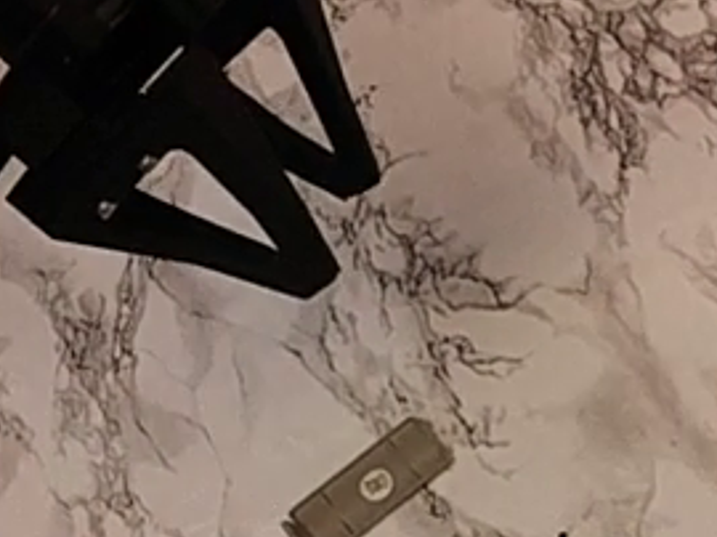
Question: How far does the camera sit from the spot at <487, 171>?
(A) 37 cm (B) 13 cm (C) 26 cm (D) 19 cm
Answer: A

Question: Estimate how far from the lens the spot at <638, 224> is.
(A) 33 cm (B) 11 cm (C) 19 cm
Answer: A

Question: Estimate depth: the spot at <269, 59>.
(A) 47 cm (B) 70 cm
Answer: A

Question: The spot at <431, 442> and the spot at <460, 211>: which of them is farther from the lens?
(A) the spot at <460, 211> (B) the spot at <431, 442>
Answer: A

Question: What distance is the spot at <351, 533> from the camera at?
(A) 16 cm (B) 55 cm (C) 29 cm
Answer: C

Question: The spot at <200, 527> is how far from the camera?
(A) 7 cm (B) 12 cm (C) 20 cm (D) 32 cm
Answer: D

Question: What distance separates the spot at <269, 59> from the spot at <460, 211>?
(A) 9 cm (B) 16 cm (C) 5 cm
Answer: B

